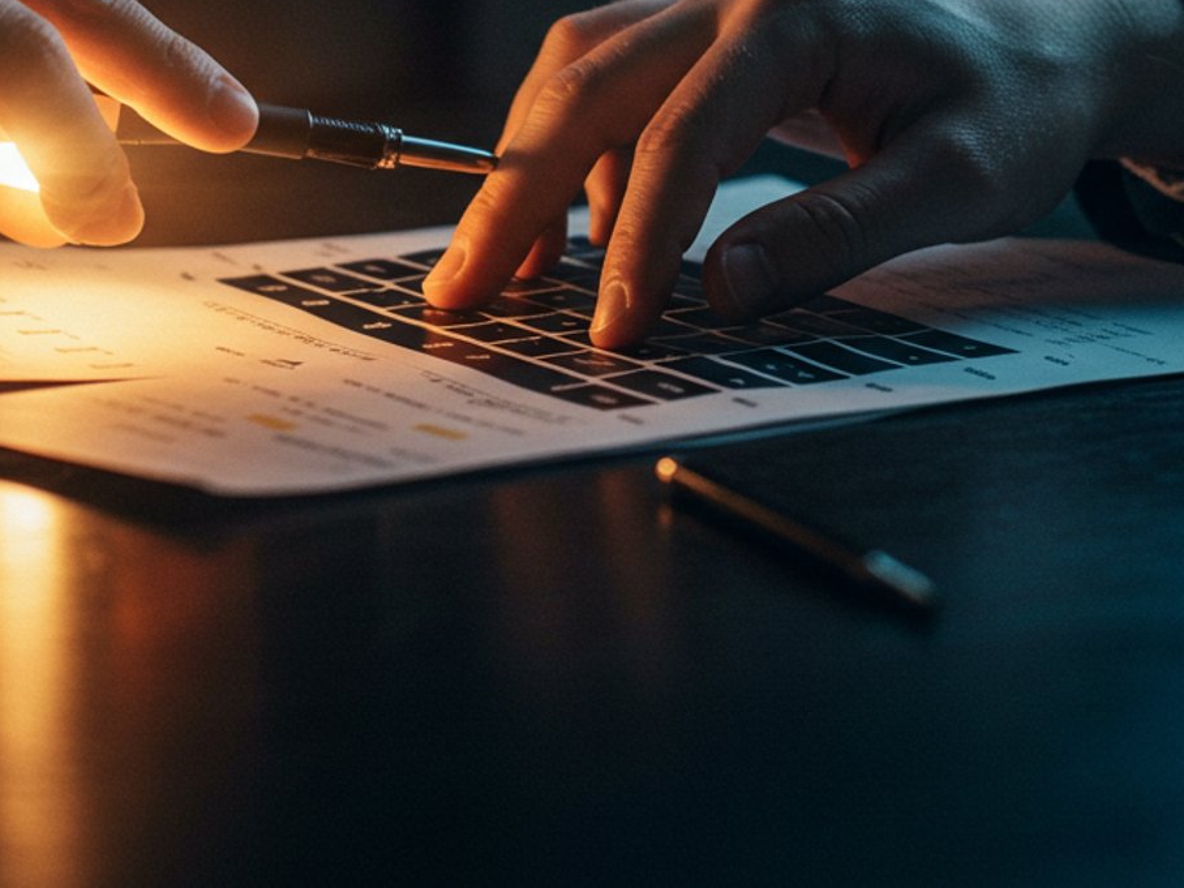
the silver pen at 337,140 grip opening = 1 centimetre
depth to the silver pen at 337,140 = 80 centimetres
